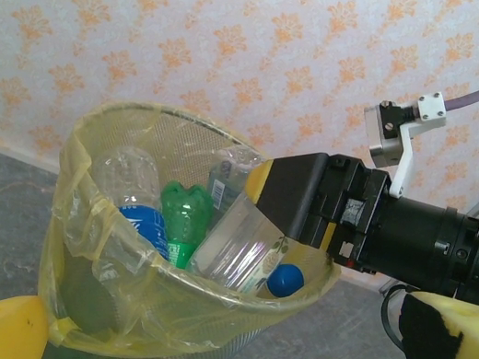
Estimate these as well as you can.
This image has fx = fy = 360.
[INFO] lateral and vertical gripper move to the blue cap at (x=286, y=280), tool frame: right: 5.8 cm; down: 15.0 cm
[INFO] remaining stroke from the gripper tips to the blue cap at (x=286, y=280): 18.3 cm
